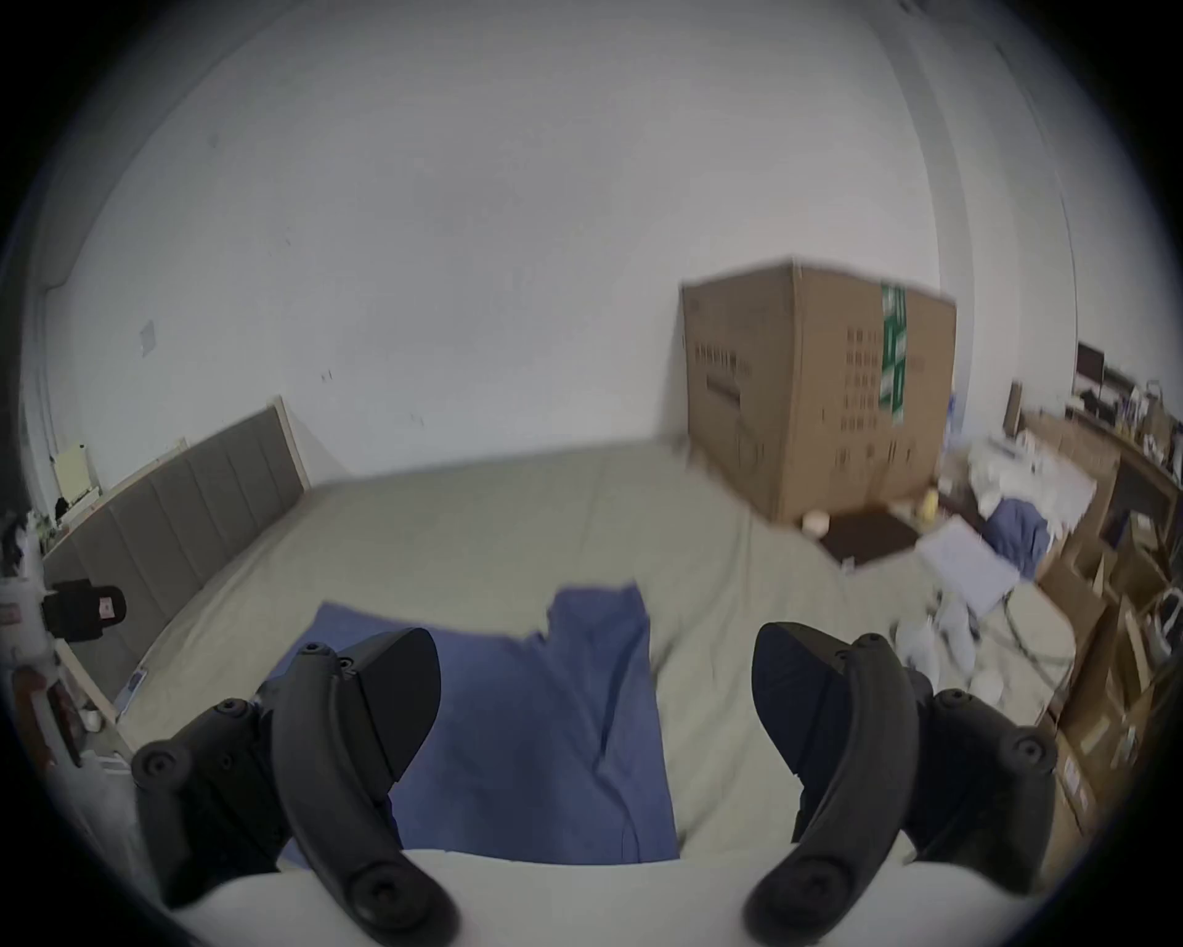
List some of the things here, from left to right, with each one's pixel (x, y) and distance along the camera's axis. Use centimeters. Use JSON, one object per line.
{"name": "large cardboard box", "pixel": [809, 388], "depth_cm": 53.6}
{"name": "dark brown flat board", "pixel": [870, 534], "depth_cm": 56.9}

